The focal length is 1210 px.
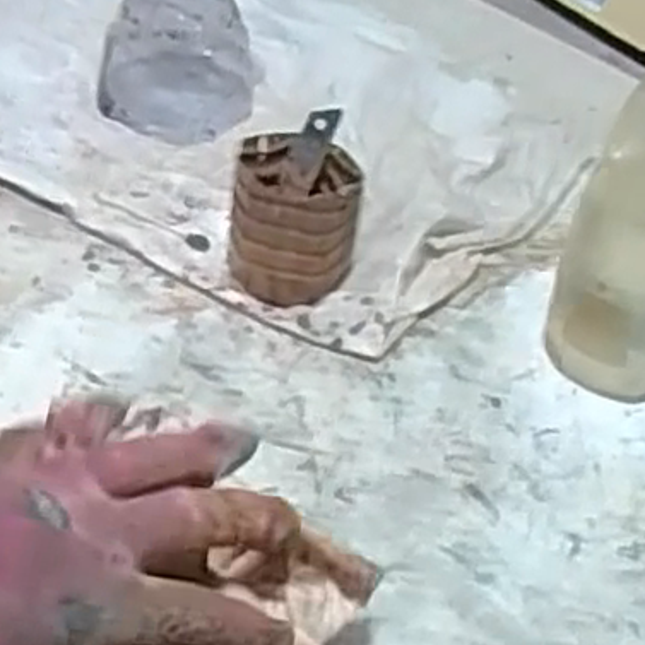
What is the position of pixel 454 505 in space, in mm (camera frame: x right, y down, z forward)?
(61, 83, 572)

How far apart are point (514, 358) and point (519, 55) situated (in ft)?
1.084

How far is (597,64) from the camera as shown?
0.897 m

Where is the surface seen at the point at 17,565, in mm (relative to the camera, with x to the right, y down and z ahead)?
(-89, 70, 362)

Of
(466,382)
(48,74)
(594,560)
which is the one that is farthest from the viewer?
(48,74)

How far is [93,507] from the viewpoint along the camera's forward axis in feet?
1.306

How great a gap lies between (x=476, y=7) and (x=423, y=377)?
0.444 m

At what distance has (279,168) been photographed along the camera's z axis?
65.8 centimetres

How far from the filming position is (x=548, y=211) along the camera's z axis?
747mm

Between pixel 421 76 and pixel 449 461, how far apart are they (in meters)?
0.335

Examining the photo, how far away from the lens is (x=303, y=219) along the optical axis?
61.5cm

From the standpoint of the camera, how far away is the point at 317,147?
2.155 ft

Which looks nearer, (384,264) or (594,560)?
(594,560)

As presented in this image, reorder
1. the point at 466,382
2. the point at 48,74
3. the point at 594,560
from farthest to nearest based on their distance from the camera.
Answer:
the point at 48,74 > the point at 466,382 > the point at 594,560

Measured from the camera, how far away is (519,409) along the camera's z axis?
0.624m

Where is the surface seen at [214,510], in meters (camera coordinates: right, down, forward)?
(-0.036, 0.063, 0.415)

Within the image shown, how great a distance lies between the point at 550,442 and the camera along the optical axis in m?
0.609

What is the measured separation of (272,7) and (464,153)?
0.219m

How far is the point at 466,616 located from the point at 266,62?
1.566 feet

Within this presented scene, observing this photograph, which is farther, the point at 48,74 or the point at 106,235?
the point at 48,74

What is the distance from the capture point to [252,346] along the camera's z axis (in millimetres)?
637

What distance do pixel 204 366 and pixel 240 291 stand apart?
0.199ft
